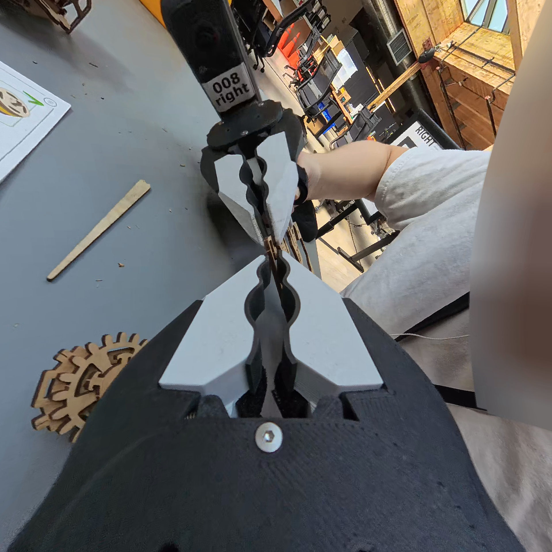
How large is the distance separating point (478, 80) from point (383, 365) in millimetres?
7260

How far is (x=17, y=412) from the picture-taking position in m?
0.092

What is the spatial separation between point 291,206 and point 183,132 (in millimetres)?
188

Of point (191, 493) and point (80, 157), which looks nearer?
point (191, 493)

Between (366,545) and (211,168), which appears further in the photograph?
(211,168)

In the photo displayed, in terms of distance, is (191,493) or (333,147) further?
(333,147)

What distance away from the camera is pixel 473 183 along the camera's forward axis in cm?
30.3

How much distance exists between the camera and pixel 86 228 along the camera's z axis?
0.140 meters

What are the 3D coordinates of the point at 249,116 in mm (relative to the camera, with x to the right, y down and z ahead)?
(-24, -144, 209)

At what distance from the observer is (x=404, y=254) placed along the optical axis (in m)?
0.316

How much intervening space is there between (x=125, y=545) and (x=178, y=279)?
14.8 cm

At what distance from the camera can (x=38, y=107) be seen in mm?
151

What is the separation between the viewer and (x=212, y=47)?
171 mm

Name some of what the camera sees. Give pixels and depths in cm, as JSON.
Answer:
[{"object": "matte grey tabletop", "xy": [89, 167], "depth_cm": 16.0}]

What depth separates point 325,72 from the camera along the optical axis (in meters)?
3.072

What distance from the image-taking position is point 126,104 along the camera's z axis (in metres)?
0.213

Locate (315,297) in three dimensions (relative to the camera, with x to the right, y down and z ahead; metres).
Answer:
(0.016, 0.009, 0.096)

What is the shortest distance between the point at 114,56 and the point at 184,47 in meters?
0.124
